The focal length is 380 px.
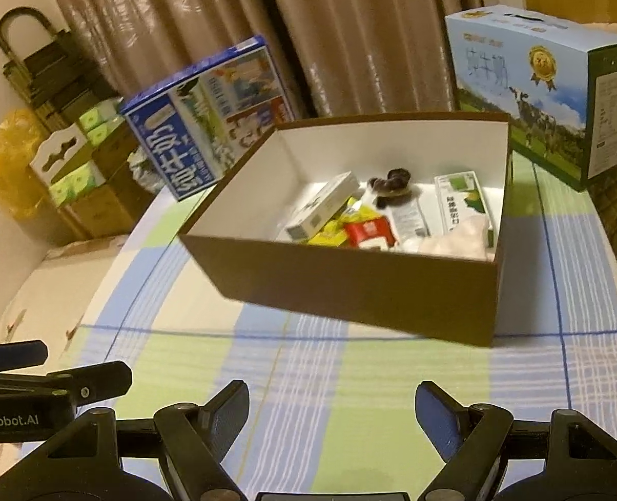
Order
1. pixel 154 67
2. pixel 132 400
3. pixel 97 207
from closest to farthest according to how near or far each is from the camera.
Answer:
pixel 132 400 < pixel 97 207 < pixel 154 67

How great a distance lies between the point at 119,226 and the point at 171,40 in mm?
904

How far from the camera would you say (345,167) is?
22.25 inches

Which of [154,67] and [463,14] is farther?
[154,67]

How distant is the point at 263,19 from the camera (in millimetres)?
1352

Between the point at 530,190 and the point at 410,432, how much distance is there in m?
0.356

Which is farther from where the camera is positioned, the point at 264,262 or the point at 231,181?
the point at 231,181

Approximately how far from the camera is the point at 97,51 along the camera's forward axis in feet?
5.412

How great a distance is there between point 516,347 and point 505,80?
0.371 m

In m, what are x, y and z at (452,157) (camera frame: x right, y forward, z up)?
(0.184, 0.467, 0.126)

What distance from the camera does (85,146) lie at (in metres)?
1.433

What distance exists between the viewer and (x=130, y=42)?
5.107 feet

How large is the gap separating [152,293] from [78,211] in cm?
104.4

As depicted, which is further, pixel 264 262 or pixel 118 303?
pixel 118 303

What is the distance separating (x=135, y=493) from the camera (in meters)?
0.051

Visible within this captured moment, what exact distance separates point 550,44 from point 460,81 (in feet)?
0.753

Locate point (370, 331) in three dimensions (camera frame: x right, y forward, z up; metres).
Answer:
(0.064, 0.388, -0.083)

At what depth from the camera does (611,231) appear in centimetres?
58.1

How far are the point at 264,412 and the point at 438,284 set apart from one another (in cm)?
21.3

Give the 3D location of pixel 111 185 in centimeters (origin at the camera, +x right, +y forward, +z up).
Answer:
(-69.4, 122.2, 24.5)

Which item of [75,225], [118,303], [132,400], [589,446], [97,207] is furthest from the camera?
[75,225]

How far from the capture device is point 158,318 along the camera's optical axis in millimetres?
518

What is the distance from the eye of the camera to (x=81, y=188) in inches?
46.59
